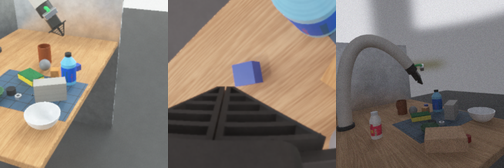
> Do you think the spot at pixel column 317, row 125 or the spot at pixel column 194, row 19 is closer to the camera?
spot at pixel column 317, row 125
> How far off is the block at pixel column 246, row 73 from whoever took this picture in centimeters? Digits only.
28.5
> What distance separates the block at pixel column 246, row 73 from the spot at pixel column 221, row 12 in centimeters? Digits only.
11.2
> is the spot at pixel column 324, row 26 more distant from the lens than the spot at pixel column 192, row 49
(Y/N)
N.
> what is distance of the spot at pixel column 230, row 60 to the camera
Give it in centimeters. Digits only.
32.6
